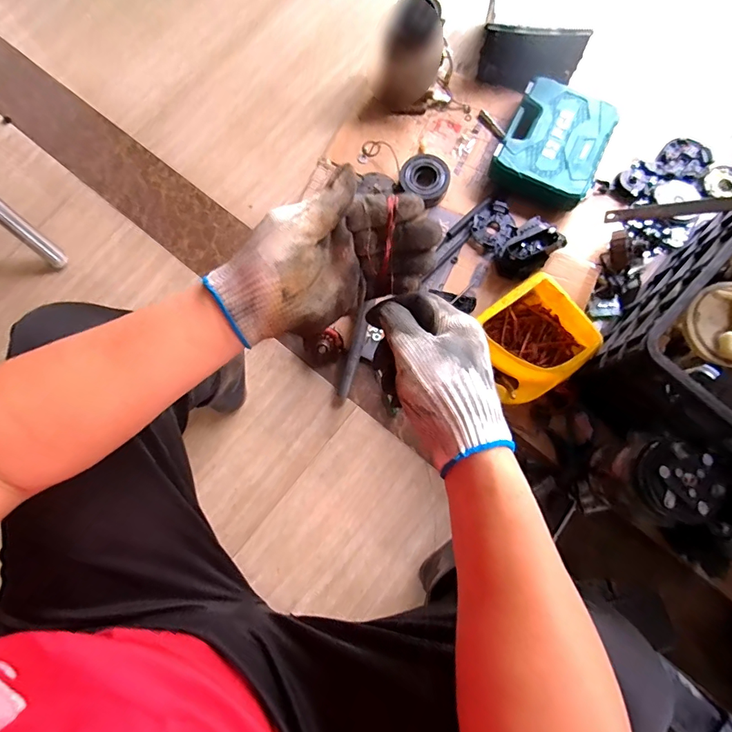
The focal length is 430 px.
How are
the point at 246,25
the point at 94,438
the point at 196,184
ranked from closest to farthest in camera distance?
the point at 94,438
the point at 196,184
the point at 246,25

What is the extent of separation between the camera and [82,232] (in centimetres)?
94.7

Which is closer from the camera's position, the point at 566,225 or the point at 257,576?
the point at 257,576

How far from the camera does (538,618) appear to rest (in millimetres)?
243

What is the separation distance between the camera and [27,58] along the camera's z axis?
1.092 meters

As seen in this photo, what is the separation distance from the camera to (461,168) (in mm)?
944

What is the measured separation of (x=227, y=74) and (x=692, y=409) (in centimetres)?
121.0

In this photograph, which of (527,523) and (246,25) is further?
(246,25)

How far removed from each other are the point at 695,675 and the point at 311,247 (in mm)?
1045

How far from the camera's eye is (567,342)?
819mm

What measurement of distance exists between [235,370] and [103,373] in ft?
1.630

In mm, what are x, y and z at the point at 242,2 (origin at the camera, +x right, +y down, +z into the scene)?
(-322, -950, 1112)

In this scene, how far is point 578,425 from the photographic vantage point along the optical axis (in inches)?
32.22

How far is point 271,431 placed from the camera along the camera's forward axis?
83.1cm

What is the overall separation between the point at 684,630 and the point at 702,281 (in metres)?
0.672

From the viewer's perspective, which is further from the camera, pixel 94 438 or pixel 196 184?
pixel 196 184

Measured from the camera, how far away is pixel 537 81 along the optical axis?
0.907m

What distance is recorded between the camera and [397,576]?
2.550ft

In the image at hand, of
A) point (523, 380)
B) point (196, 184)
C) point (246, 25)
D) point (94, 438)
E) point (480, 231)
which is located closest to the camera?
point (94, 438)

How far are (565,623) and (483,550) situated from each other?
5.8cm

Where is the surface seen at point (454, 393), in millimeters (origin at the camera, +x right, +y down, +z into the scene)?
(57, 18, 275)

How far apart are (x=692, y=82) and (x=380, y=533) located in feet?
4.052

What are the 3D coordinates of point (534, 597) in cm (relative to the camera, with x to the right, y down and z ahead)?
(9.8, 13.5, 24.8)
